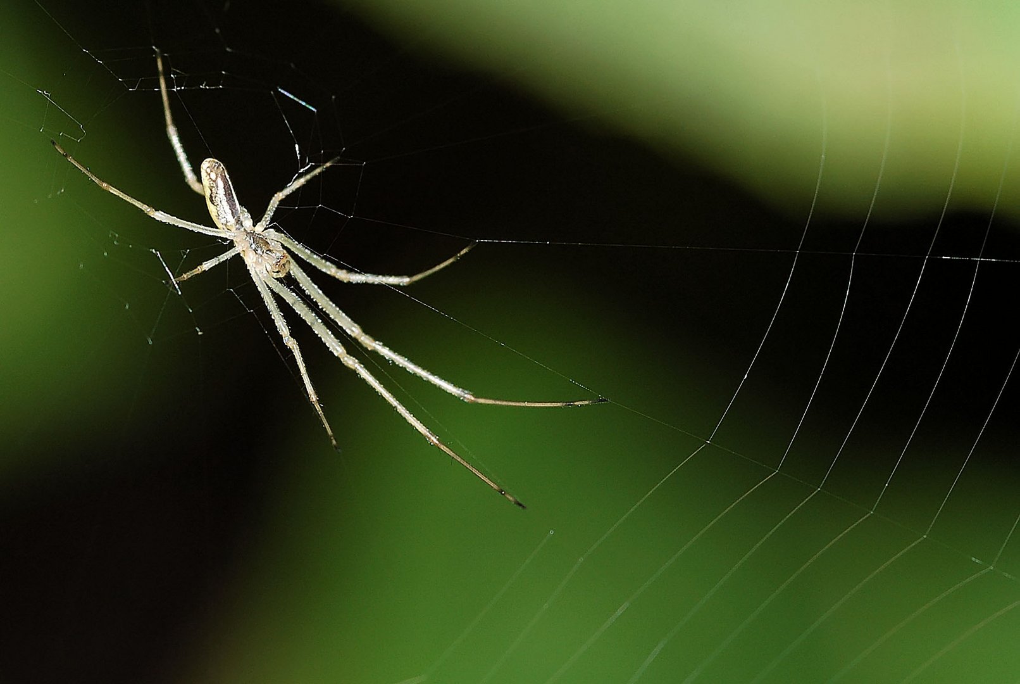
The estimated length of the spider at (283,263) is 3.9 cm.
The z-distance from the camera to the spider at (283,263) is 6.1 cm.
